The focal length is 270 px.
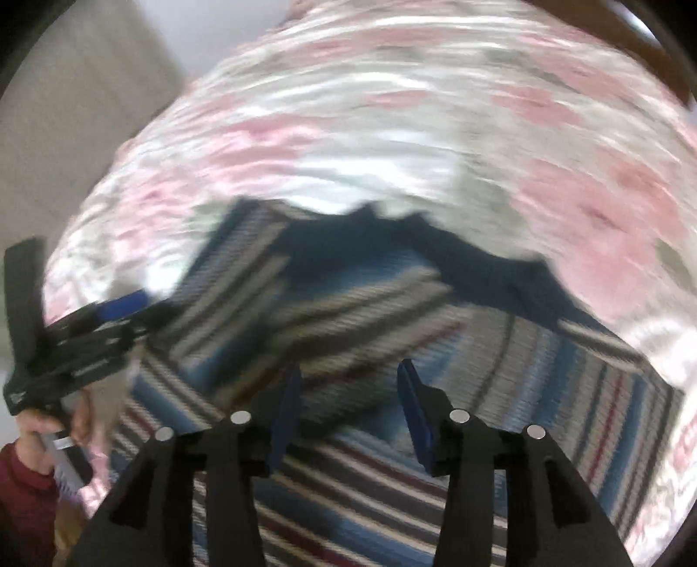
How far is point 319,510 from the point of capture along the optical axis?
0.529 feet

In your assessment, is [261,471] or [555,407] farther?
[555,407]

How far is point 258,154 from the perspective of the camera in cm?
30.8

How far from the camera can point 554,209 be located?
0.22 meters

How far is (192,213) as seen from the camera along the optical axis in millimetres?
294

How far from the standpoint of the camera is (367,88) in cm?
32.8

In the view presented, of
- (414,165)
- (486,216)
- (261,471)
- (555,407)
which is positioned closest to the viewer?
(261,471)

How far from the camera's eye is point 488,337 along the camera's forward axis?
0.606 feet

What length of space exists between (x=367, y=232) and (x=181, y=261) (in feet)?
0.71

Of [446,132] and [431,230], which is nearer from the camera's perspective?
[431,230]

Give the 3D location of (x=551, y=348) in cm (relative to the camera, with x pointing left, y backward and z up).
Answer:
(-16.3, -16.7, -4.1)

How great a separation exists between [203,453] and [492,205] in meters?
0.29

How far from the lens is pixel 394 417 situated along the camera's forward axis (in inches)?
7.18

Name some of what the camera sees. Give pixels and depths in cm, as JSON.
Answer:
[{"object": "sweater", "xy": [435, 357], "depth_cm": 19.0}]

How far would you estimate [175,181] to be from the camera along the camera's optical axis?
326 millimetres

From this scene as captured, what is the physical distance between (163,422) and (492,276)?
1.107 ft

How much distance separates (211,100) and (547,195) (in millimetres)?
652

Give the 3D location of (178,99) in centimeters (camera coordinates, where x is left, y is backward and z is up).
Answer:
(46.9, -47.3, 54.5)
